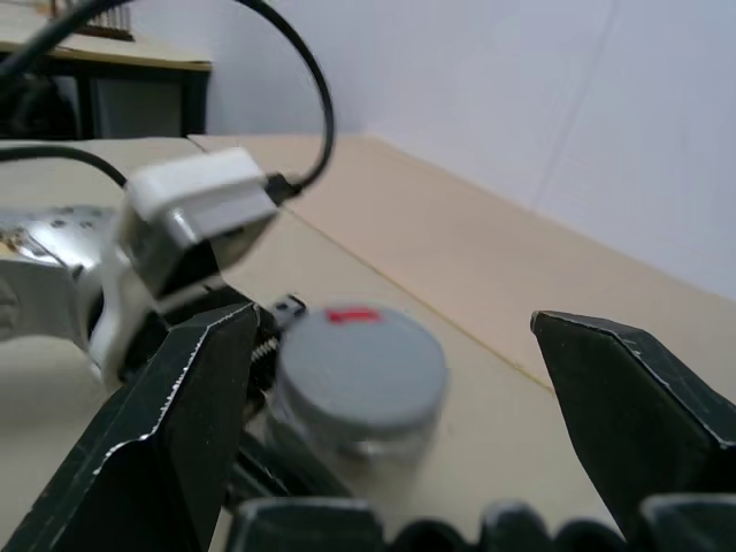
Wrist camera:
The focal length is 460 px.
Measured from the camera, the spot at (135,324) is 16.3cm away.
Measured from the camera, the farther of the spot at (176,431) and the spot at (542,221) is the spot at (542,221).
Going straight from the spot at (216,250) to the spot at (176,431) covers 9.7cm.
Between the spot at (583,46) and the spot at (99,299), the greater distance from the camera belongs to the spot at (583,46).
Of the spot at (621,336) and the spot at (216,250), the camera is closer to the spot at (621,336).
